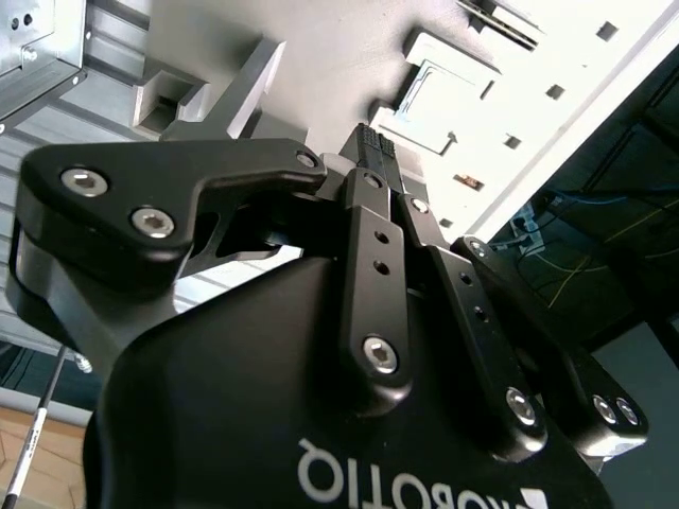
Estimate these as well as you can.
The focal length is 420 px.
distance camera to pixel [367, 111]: 27.2 cm
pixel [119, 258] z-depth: 6.9 cm
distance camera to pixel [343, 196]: 12.0 cm
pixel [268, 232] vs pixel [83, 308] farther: pixel [268, 232]
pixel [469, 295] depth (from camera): 9.9 cm
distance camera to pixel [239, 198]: 10.2 cm
